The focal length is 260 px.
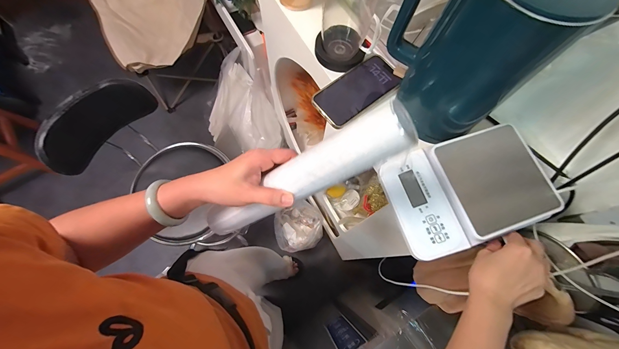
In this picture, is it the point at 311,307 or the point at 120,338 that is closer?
the point at 120,338

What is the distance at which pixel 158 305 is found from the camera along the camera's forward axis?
22.3 cm

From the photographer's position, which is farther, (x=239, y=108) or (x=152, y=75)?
(x=152, y=75)

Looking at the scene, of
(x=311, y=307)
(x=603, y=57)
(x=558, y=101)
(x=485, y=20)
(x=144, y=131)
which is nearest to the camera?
(x=485, y=20)

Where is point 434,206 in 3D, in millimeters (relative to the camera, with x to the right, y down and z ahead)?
(184, 47, 387)

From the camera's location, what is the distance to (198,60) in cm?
148.3

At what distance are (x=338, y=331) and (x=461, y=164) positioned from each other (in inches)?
23.42

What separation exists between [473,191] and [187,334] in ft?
1.961

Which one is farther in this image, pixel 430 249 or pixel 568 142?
pixel 568 142

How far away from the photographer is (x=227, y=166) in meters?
0.314

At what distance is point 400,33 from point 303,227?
1147 millimetres

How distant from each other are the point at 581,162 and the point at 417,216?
287 mm

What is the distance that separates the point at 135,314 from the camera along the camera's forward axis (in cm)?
20.2

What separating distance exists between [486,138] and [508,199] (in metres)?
0.131

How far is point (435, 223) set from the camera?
1.254ft

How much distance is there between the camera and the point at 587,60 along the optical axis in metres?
0.345

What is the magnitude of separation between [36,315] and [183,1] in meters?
1.794

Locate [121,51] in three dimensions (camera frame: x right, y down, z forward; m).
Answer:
(-1.121, -0.736, 1.569)

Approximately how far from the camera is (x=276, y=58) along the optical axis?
0.738 metres

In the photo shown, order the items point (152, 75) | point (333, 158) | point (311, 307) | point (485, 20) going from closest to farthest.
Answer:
point (333, 158) < point (485, 20) < point (311, 307) < point (152, 75)

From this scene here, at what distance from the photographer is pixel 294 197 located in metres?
0.291

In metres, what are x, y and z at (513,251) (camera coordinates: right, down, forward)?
(0.260, 0.098, 0.335)

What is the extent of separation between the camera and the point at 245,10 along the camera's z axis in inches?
40.98
